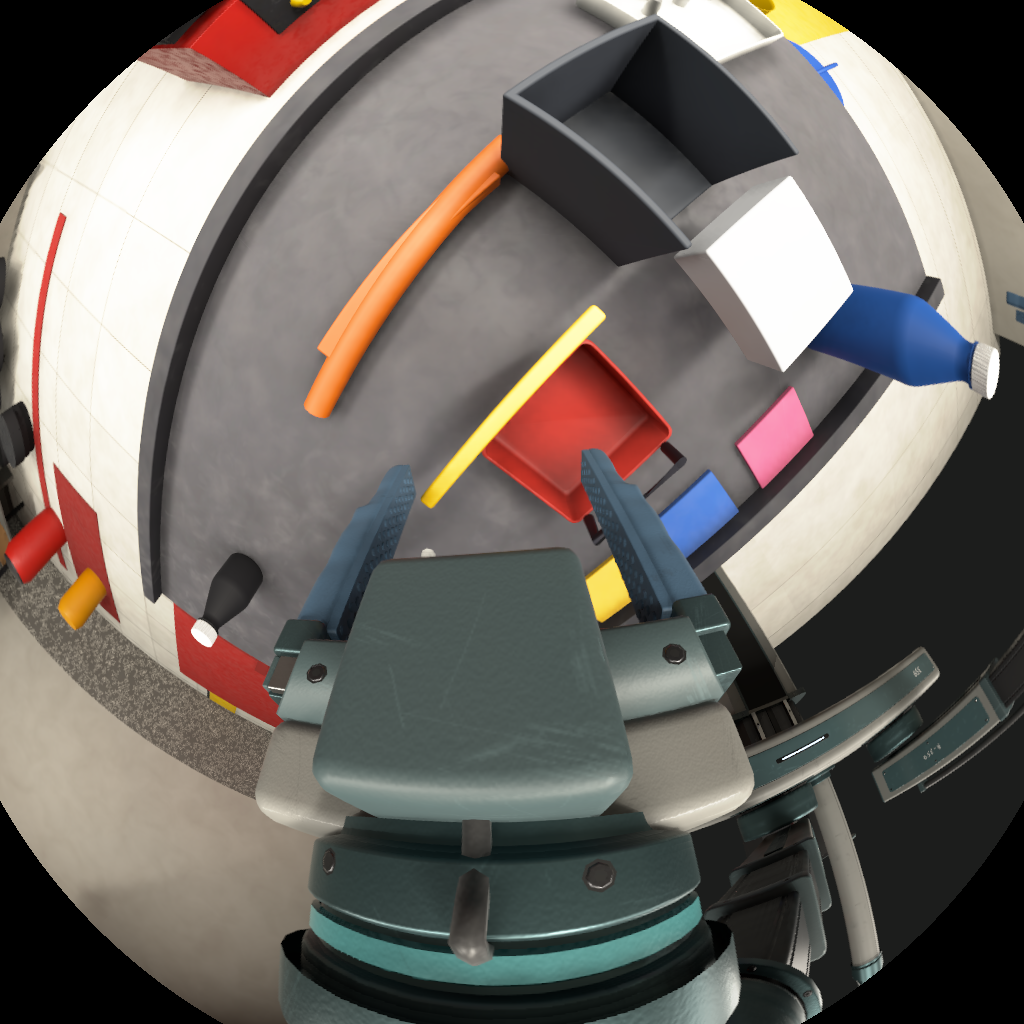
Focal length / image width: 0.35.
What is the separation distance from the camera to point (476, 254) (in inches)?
9.02

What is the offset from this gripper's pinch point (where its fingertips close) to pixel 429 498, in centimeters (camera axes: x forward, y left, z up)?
(-0.1, 3.2, -1.3)

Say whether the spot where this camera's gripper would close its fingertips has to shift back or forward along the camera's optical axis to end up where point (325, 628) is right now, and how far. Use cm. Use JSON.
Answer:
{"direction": "back", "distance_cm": 8.9}

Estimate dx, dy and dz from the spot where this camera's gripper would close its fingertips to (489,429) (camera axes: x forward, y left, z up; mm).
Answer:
(-18, 2, 16)

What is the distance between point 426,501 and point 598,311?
0.379 ft

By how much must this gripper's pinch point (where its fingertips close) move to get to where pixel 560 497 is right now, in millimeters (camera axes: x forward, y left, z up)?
(163, -53, -6)

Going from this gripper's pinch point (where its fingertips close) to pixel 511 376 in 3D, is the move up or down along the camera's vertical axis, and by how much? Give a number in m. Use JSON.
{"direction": "up", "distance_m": 0.096}

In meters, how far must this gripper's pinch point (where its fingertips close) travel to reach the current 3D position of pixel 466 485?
0.178

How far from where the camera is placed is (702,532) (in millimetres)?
376

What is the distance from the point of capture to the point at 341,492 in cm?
33.8

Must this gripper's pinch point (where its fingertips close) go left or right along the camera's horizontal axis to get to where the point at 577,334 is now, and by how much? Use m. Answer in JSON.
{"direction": "right", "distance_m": 0.034}

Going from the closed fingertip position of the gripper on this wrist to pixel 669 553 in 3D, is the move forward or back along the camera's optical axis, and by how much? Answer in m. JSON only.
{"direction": "back", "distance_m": 0.073}

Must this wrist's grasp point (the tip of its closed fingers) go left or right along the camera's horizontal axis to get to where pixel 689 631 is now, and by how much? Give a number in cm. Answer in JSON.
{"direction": "right", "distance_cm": 4.2}

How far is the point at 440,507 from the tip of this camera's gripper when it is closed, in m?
0.198

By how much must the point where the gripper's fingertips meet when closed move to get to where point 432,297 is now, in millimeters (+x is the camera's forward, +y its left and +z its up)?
(79, 57, 155)

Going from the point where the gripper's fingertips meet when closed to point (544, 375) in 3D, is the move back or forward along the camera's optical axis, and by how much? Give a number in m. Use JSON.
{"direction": "back", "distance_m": 0.030}

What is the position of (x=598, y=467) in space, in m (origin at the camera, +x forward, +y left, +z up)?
(0.145, -0.036, 0.019)

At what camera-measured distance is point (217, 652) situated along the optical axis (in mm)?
1866
